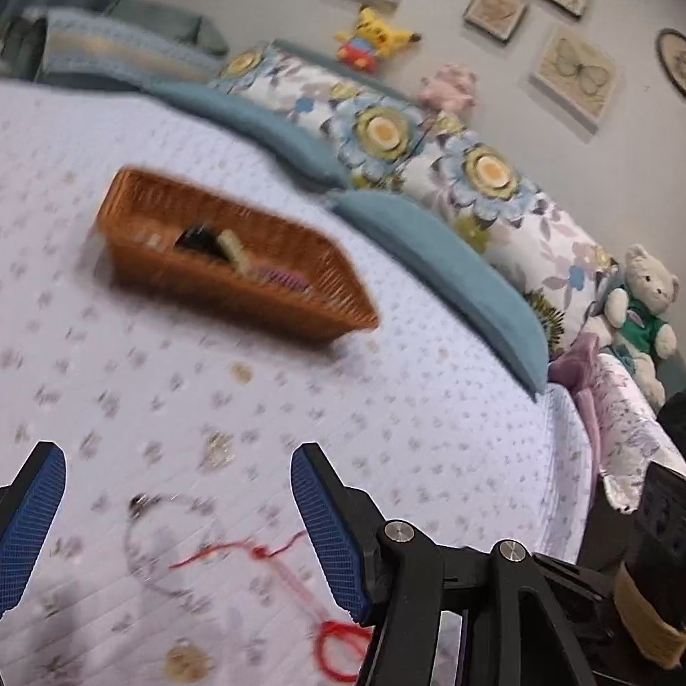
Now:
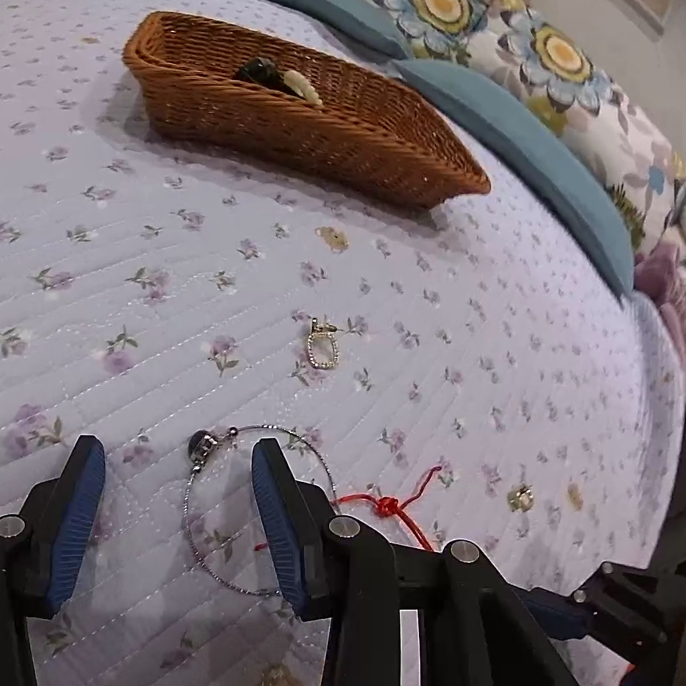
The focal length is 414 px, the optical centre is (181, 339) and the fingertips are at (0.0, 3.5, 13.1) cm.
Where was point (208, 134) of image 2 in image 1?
[156, 285]
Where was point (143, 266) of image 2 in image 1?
[104, 391]
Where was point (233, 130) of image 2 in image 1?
[174, 285]
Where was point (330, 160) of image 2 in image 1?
[248, 309]
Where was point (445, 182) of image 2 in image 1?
[338, 324]
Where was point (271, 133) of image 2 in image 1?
[202, 289]
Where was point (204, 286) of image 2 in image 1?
[143, 407]
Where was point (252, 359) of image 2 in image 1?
[171, 455]
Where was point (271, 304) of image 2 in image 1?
[187, 421]
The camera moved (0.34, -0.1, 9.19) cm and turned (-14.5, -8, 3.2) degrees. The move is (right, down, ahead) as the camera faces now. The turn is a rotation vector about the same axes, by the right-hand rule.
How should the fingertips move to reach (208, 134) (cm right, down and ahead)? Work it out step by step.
Same point in image 1: (156, 285)
Lens distortion: too large to triangulate
Depth ≈ 25.5 cm
Right of the camera ≈ 1.8 cm
Down from the camera ≈ -13.8 cm
Offset = (right, down, depth) - fingertips = (1.8, -13.8, 25.5) - (0.0, 3.5, 13.1) = (1.8, -17.3, 12.4) cm
Between the fingers? no
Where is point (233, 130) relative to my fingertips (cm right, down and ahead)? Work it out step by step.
Same point in image 1: (174, 285)
Lens distortion: too large to triangulate
Depth ≈ 24.8 cm
Right of the camera ≈ 3.4 cm
Down from the camera ≈ -13.9 cm
Offset = (right, down, depth) - fingertips = (3.4, -13.9, 24.8) - (0.0, 3.5, 13.1) = (3.4, -17.4, 11.7) cm
Between the fingers? no
